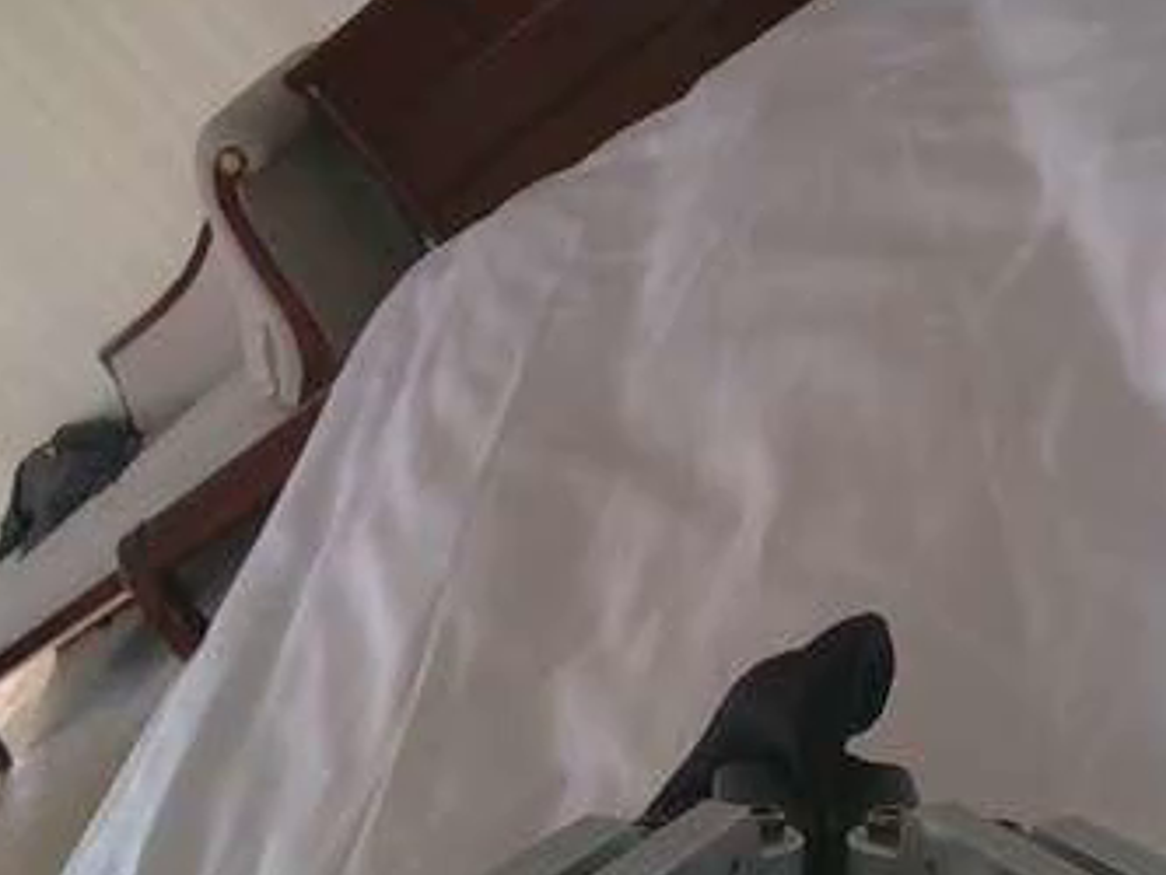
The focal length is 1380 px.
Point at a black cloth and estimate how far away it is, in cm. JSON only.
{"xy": [92, 453], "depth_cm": 368.1}
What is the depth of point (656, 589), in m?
0.619
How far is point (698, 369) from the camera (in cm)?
78.8
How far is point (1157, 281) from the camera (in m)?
0.544
